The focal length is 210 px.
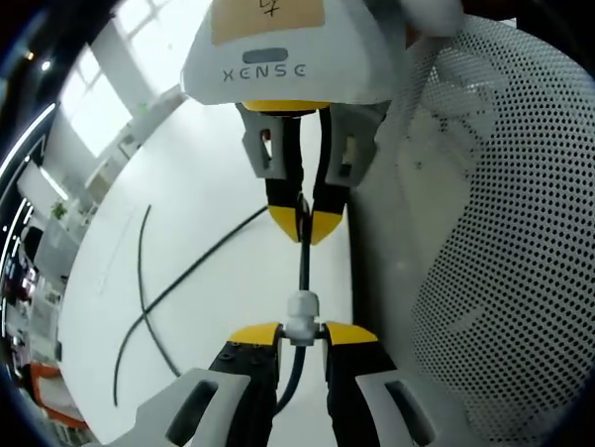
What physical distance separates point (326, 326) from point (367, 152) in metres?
0.10

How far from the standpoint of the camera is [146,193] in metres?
0.50

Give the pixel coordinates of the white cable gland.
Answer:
(300, 319)

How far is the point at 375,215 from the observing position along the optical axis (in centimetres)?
23.7

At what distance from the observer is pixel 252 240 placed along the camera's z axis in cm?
27.1

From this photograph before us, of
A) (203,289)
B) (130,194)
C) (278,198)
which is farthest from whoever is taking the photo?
(130,194)

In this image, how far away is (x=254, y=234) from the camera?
0.905 feet

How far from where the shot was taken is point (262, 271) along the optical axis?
0.24 m

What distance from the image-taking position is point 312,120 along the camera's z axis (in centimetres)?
41.4

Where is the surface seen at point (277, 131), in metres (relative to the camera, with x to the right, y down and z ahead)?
(-0.011, -0.052, 0.110)

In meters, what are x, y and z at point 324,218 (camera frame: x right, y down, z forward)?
(0.018, -0.003, 0.142)

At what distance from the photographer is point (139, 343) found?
0.736 ft

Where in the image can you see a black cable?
[305,262]

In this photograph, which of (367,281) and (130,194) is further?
(130,194)

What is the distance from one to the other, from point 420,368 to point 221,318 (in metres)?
0.22

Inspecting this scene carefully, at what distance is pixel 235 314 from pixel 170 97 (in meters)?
2.86

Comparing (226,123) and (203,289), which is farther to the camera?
(226,123)

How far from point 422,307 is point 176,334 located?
29.7 cm

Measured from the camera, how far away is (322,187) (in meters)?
0.13
